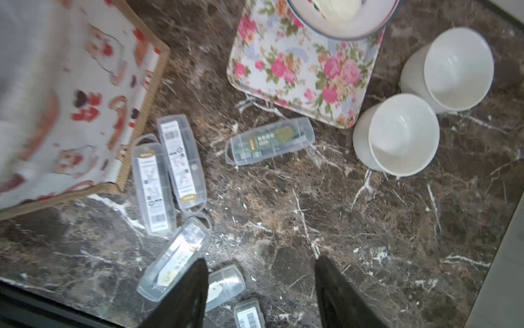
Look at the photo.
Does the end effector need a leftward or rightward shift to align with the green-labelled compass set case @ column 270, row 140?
Right.
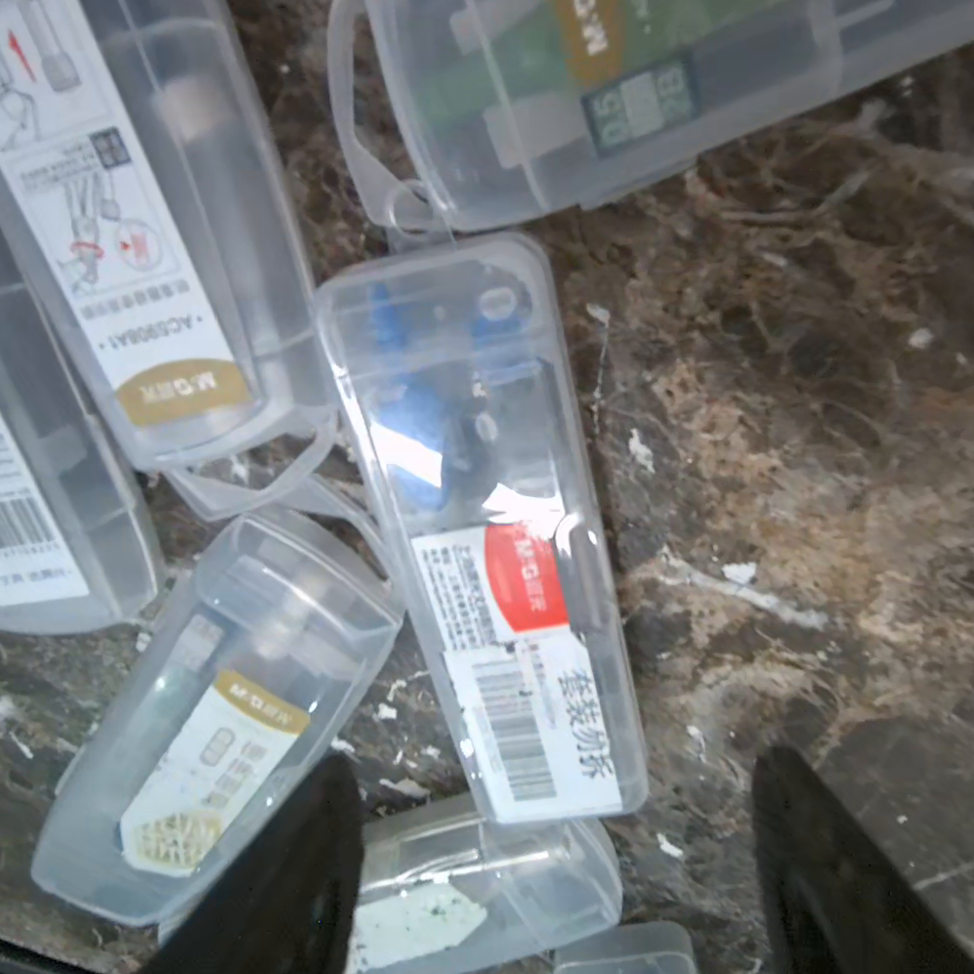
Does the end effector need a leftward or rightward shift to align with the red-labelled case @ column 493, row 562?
Left.
